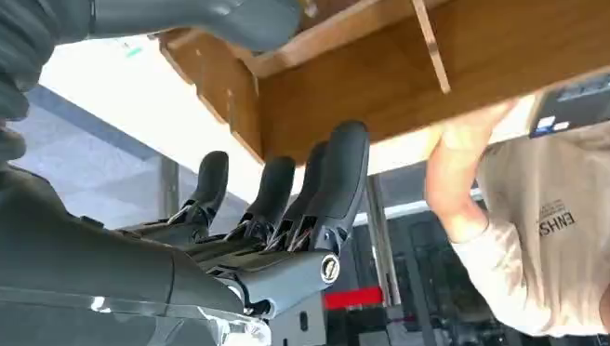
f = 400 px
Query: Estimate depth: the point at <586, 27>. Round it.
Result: Maybe 16 centimetres.
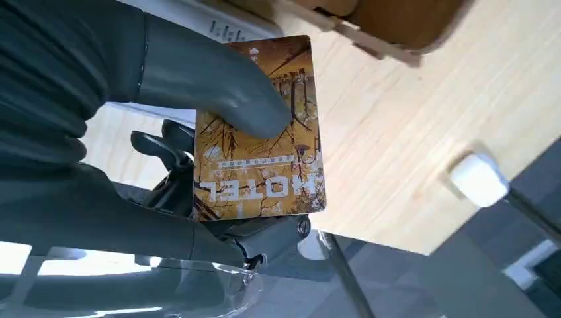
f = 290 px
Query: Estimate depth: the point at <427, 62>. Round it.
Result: Maybe 25 centimetres.
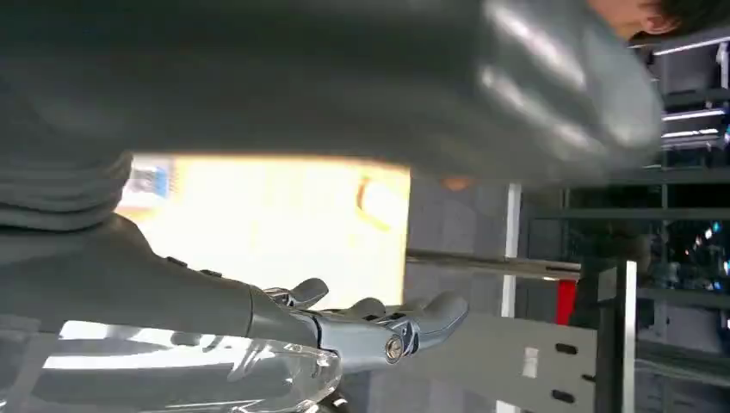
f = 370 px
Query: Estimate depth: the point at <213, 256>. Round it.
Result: Maybe 35 centimetres.
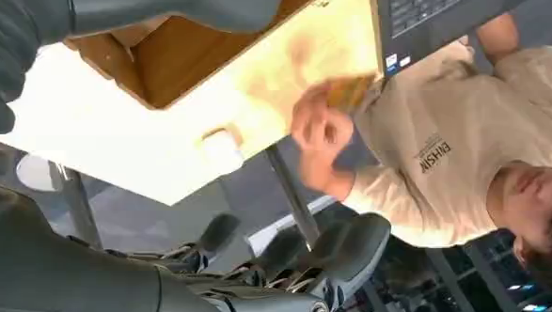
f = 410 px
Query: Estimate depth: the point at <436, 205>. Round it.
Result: Maybe 79 centimetres.
